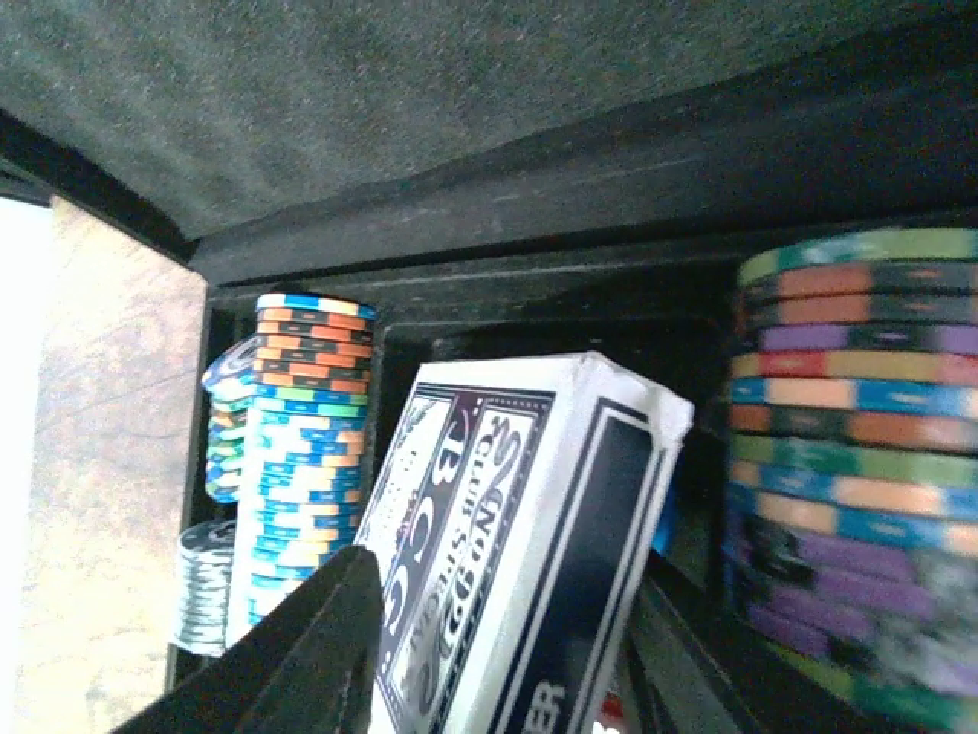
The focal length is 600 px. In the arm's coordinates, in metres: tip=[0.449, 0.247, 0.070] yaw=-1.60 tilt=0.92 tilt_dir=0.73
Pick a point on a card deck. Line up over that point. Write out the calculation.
Card deck: pixel (520, 520)
Spot straight below the gripper: (495, 582)
Offset right in the picture ≈ 0.014 m
Offset up in the picture ≈ 0.010 m
Picture right, in the arm's axes = (cos(yaw), sin(yaw)) = (cos(-1.60), sin(-1.60)) = (-0.029, -1.000)
Picture up, in the arm's axes = (-sin(yaw), cos(yaw)) = (1.000, -0.029)
Move = offset right × picture right + offset up × picture up = 0.014 × (-0.029, -1.000) + 0.010 × (1.000, -0.029) = (0.010, -0.014) m
Goal = tip + move = (0.449, 0.247) + (0.010, -0.014) = (0.459, 0.233) m
Distance to move = √(0.010² + (-0.014)²) = 0.017 m
Lined up already (within 0.02 m)? 0.017 < 0.02, so yes
